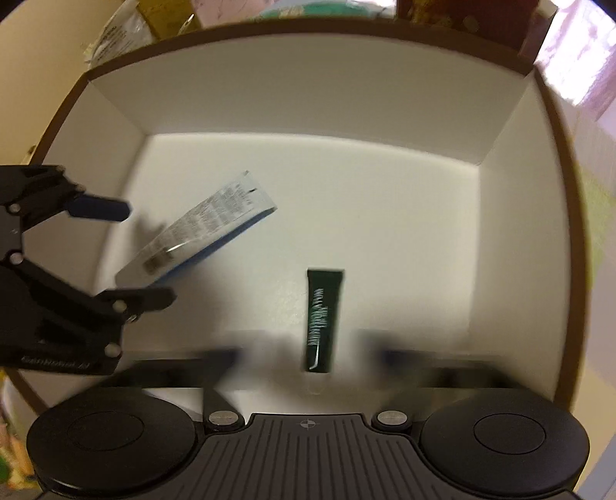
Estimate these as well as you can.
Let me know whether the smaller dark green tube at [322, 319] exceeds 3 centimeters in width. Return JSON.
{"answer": false}

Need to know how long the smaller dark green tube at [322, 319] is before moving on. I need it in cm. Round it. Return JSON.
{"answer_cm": 7}

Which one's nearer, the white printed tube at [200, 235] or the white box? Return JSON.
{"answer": "white box"}

